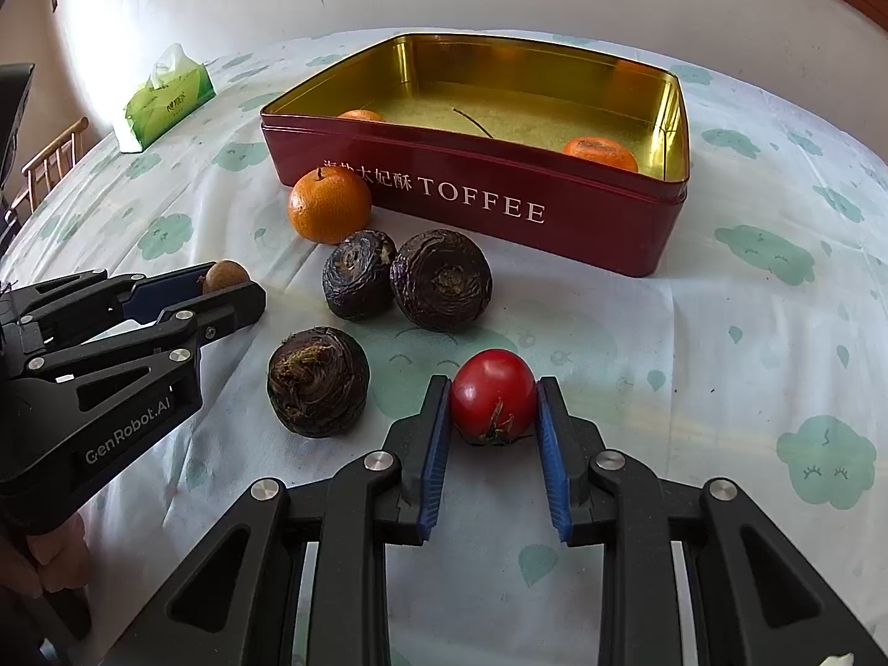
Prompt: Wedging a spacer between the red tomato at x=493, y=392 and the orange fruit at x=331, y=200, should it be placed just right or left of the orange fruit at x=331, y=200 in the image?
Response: Right.

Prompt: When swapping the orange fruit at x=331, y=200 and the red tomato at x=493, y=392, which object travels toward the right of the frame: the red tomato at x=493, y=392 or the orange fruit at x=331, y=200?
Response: The orange fruit.

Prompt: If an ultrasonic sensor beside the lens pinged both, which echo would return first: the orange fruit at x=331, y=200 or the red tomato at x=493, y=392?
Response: The red tomato.

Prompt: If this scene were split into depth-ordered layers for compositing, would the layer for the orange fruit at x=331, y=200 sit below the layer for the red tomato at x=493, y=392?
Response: Yes.

